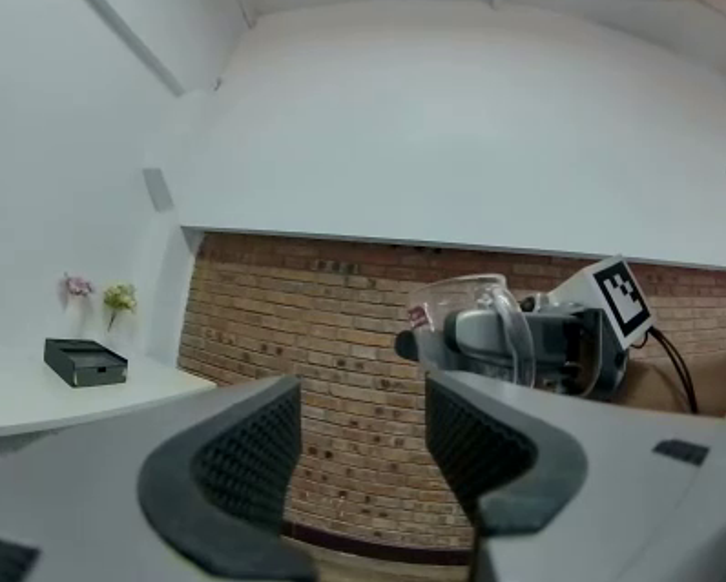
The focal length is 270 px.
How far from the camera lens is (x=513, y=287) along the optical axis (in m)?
1.06

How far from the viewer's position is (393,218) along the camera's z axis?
1.05m

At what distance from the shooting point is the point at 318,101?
3.835 ft

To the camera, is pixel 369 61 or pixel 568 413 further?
pixel 369 61

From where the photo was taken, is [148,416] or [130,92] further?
[130,92]

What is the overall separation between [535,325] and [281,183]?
1.20 m

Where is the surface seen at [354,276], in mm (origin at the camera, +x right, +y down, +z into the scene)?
(-36, -63, 1199)

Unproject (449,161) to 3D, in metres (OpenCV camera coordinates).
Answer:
(0.366, -0.534, 1.035)

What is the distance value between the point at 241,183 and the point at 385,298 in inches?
33.92

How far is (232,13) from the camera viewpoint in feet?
3.76

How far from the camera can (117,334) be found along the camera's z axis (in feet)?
3.40

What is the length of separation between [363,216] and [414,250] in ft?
0.90

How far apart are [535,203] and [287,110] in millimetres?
1257

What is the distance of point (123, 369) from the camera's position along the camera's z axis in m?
0.74

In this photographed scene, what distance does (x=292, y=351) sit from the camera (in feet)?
3.96

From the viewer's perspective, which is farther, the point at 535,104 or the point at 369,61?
the point at 369,61

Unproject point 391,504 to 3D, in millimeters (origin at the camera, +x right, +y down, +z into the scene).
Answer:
(118, 927, 1063)

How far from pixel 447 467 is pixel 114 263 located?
1.49m

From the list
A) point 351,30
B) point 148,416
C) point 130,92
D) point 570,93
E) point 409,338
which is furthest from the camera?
point 351,30

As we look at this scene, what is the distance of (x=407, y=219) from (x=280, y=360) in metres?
0.82

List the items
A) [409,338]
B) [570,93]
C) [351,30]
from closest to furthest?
[409,338] < [570,93] < [351,30]

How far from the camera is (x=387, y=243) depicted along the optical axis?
1.09 metres

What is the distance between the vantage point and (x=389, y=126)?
1.09 metres
